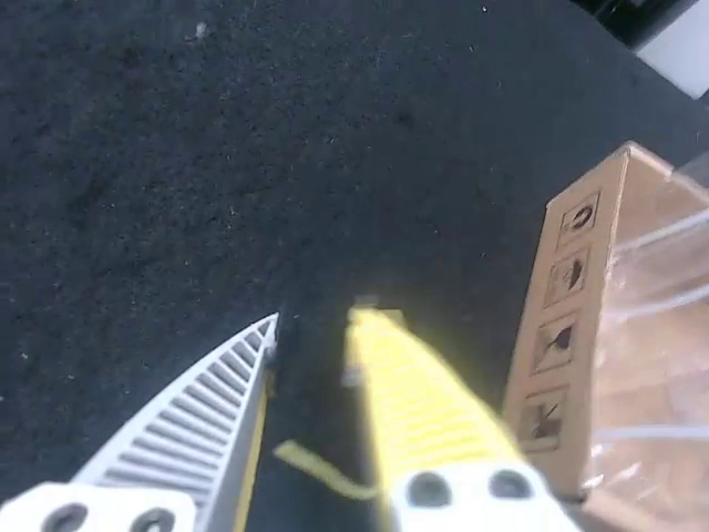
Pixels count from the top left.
1. How much distance lies between pixel x=109, y=222 and pixel x=153, y=333, point to point in mm?
46 mm
2. What's the distance to pixel x=329, y=45 from the camera position in mm?
262 mm
3. I need to know if pixel x=153, y=333 is closer than 300 mm to the camera. Return a boolean.
True
4. is the camera less than 130 mm away from pixel x=330, y=362
Return a boolean.
False
5. Looking at this photo, what's the depth of pixel x=576, y=205 in mm?
232 mm
6. Tell me the distance between the camera and pixel x=41, y=381. In mm, please.
159 mm
7. How much distance lies between pixel x=41, y=381 and pixel x=330, y=362, point to point in mm?
96 mm
8. In this picture, how far from the camera is pixel x=109, y=222 in mm?
187 mm
